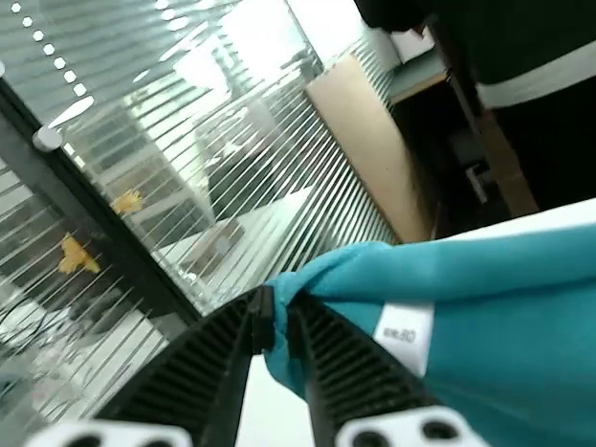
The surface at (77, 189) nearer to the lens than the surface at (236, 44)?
yes

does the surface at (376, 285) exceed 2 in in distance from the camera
yes

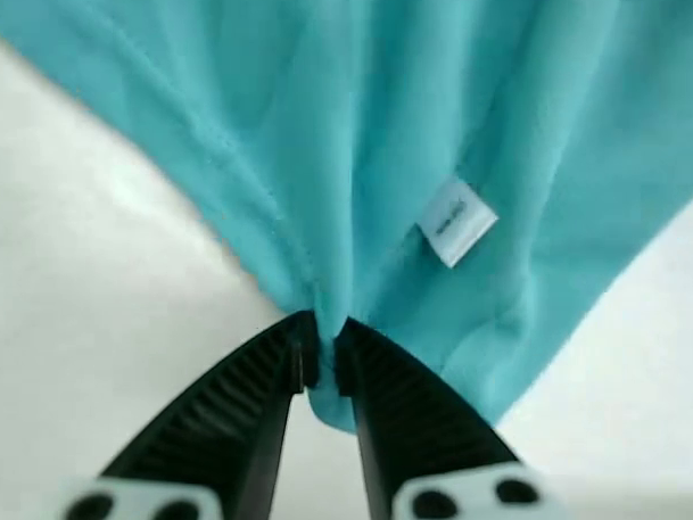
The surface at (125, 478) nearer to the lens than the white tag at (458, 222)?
yes

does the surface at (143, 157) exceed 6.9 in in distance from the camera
no

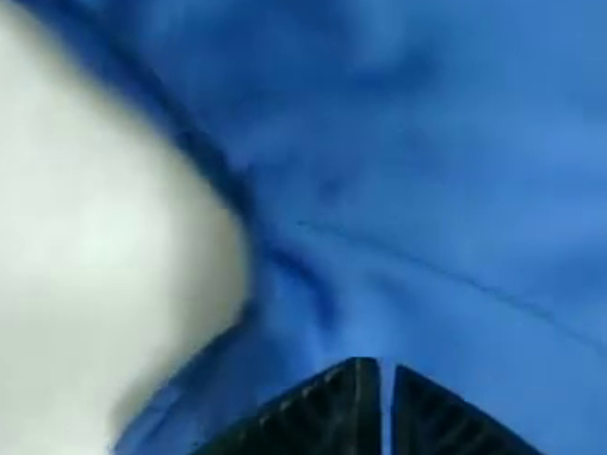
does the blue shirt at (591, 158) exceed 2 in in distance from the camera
yes

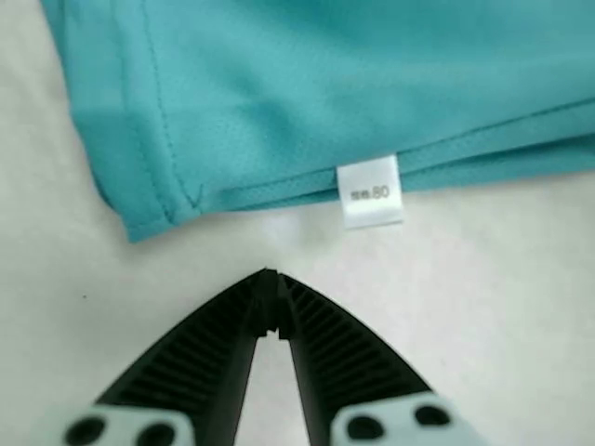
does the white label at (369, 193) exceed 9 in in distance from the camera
no

